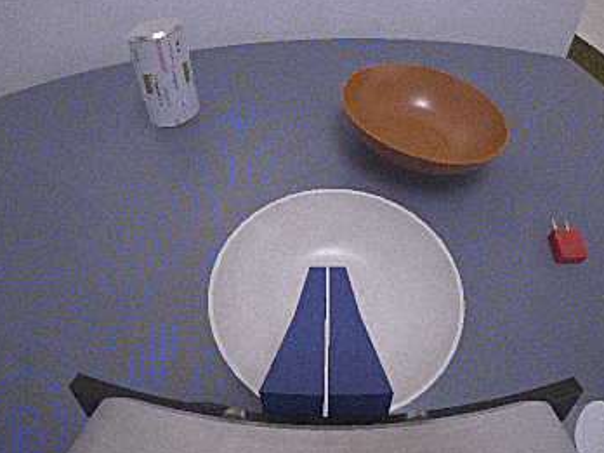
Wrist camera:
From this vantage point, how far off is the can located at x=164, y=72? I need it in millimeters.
Around 301 mm.
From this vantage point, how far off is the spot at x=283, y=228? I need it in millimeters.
Around 255 mm.
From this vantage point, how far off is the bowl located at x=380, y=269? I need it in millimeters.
Around 252 mm.
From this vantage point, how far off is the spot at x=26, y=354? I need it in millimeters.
Around 197 mm.
